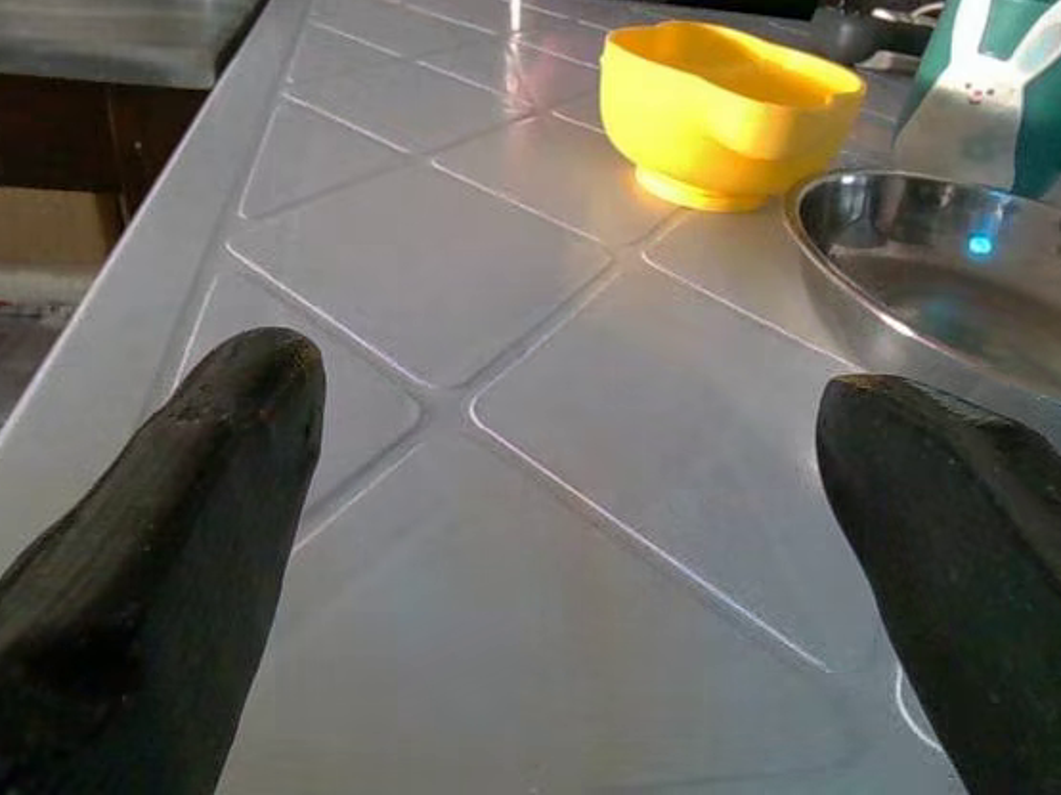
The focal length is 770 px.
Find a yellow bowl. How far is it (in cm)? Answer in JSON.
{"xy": [721, 115], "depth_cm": 27.0}
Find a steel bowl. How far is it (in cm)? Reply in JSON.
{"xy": [981, 293], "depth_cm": 27.5}
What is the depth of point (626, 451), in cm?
18.9
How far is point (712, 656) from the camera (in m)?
0.143
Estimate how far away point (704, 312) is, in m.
0.252
